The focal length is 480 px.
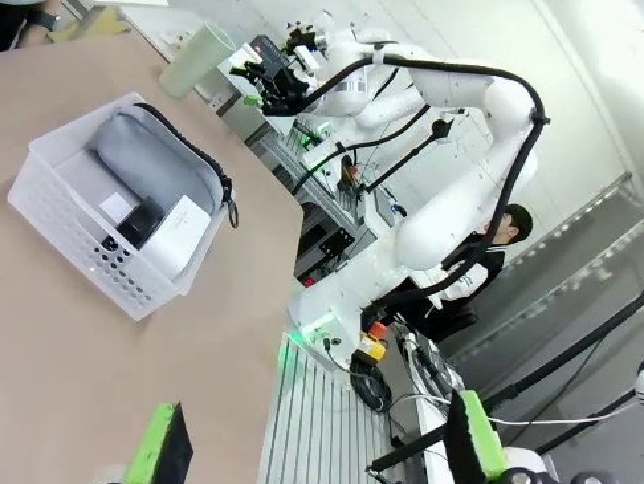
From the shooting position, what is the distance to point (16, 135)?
0.480 metres

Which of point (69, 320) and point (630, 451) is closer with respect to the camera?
point (69, 320)

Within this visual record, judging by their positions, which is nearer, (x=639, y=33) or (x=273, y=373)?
(x=273, y=373)

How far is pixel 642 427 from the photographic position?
2158 mm

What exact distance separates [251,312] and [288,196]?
49.3 centimetres

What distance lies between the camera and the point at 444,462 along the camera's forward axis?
3.310 feet

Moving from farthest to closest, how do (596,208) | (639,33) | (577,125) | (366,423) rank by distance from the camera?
(596,208) > (577,125) > (639,33) > (366,423)

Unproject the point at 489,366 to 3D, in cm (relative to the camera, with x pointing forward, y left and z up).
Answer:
(336.6, -126.3, -91.2)

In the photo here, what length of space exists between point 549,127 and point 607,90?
54.0 centimetres

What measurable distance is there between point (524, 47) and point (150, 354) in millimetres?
3304

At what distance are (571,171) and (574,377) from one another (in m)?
1.552

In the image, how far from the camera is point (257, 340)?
65.3cm

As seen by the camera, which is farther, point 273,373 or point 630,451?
point 630,451

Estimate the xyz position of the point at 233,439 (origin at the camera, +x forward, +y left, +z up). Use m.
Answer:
(0.486, 0.094, -0.215)

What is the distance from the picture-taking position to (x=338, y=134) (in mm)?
2172

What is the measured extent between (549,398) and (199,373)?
3.028 meters

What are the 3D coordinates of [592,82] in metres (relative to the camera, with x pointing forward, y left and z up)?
(2.987, -1.982, 1.158)

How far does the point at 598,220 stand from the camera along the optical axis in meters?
3.494

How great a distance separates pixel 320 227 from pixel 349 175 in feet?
1.202

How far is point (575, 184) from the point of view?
342.1cm

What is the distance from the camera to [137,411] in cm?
40.5

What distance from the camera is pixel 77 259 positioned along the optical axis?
0.442 m

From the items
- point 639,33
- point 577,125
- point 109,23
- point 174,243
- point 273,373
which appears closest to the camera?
point 174,243
